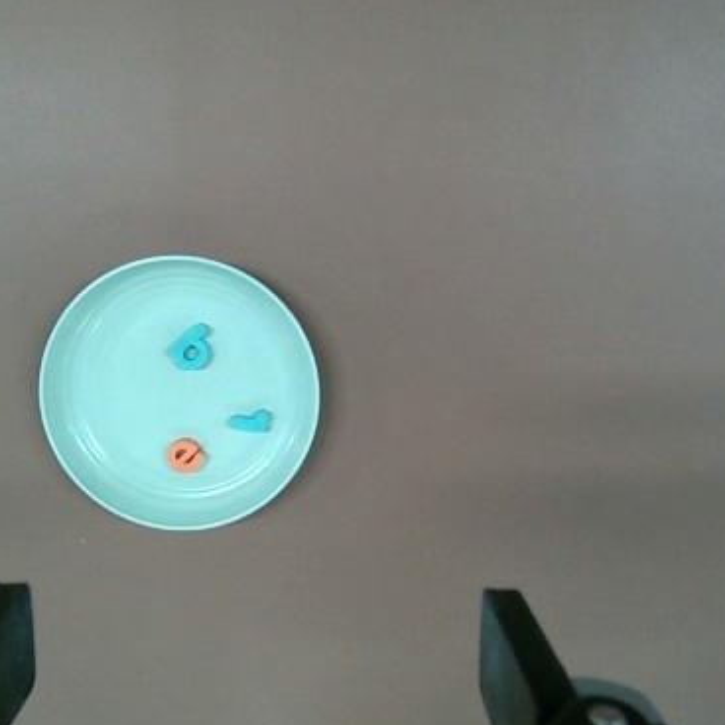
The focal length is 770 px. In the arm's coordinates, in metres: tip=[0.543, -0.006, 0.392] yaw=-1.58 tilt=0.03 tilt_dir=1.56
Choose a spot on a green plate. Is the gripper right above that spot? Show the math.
Green plate: at (123, 395)
Going straight down, the gripper lands at: (311, 352)
Gap right in the picture ≈ -0.139 m
Gap up in the picture ≈ -0.033 m
Picture right, in the arm's axes = (cos(yaw), sin(yaw)) = (cos(-1.58), sin(-1.58)) = (-0.009, -1.000)
Picture up, in the arm's axes = (-sin(yaw), cos(yaw)) = (1.000, -0.009)
Move = gap right * picture right + gap up * picture up = -0.139 * (-0.009, -1.000) + (-0.033) * (1.000, -0.009) = (-0.032, 0.139) m
New position = tip + move = (0.543, -0.006) + (-0.032, 0.139) = (0.511, 0.133) m
Distance to move = sqrt((-0.032)^2 + 0.139^2) = 0.143 m
Lined up (within 0.02 m)? 0.143 >= 0.02, so no
